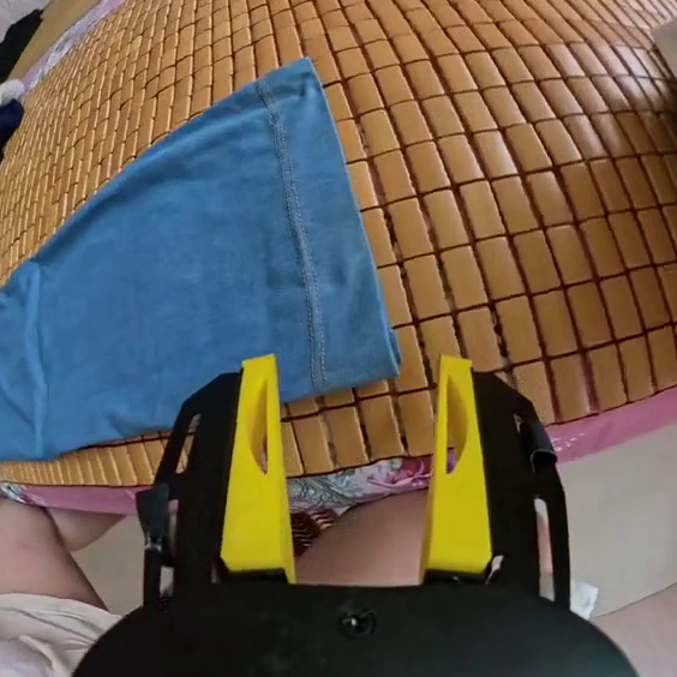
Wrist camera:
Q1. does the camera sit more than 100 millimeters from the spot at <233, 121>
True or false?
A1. true

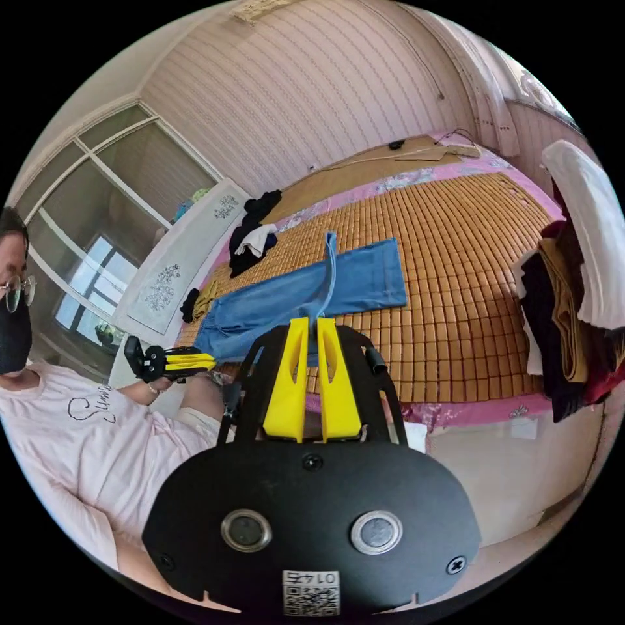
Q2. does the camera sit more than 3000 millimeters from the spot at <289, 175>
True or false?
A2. false

